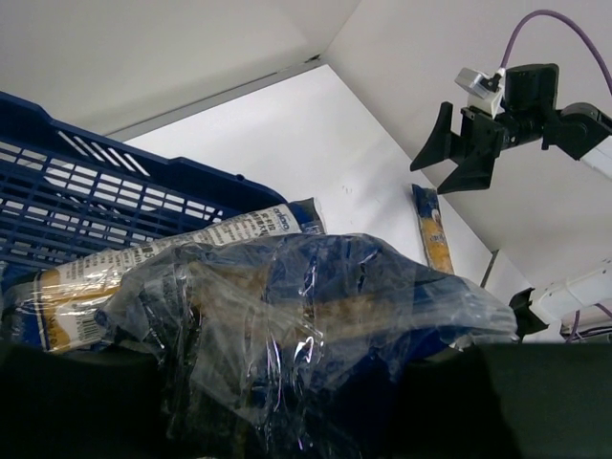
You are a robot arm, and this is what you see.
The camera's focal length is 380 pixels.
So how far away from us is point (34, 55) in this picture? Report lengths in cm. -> approximately 40.5 centimetres
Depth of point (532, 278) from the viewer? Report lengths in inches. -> approximately 41.0 inches
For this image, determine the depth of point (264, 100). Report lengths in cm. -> approximately 82.8 centimetres
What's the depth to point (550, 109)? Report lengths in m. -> approximately 0.563 metres
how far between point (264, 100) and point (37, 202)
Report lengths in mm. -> approximately 582 millimetres
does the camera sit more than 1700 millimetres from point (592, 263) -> nope
